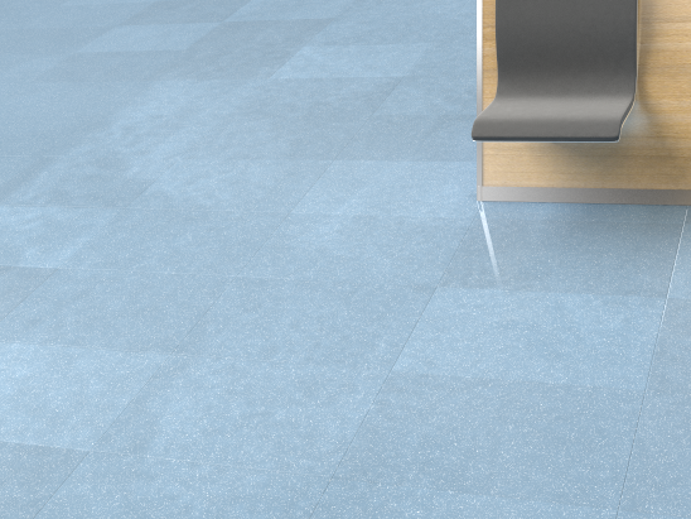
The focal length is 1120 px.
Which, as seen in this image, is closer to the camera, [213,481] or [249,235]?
[213,481]

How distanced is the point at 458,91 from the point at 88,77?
2.20 m

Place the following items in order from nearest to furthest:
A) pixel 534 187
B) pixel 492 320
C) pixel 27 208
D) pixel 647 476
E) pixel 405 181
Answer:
1. pixel 647 476
2. pixel 492 320
3. pixel 534 187
4. pixel 405 181
5. pixel 27 208

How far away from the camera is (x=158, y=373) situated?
3.47 meters

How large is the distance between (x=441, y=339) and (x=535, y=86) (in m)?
1.12

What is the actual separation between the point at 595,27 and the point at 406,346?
135 cm

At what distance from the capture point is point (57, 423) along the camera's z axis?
3.31 metres

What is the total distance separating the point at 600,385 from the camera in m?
3.05

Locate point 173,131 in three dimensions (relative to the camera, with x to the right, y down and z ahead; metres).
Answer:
(-0.80, -0.59, 5.33)

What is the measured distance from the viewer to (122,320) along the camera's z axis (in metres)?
3.80

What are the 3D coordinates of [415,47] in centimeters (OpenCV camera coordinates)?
(37, -110, 591)

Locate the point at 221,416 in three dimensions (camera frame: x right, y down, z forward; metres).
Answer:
(-0.36, 0.45, 3.21)

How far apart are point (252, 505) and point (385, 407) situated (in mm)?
500

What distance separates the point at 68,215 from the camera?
465cm

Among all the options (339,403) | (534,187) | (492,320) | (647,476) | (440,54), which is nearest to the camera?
(647,476)

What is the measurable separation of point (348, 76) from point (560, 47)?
1.88 m

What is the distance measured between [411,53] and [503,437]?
3.28 meters

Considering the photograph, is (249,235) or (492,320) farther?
(249,235)

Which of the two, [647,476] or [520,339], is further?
[520,339]

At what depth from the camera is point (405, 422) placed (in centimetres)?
305

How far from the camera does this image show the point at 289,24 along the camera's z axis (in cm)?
662

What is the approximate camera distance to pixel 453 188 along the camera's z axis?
170 inches

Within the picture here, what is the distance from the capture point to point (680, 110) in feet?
12.7
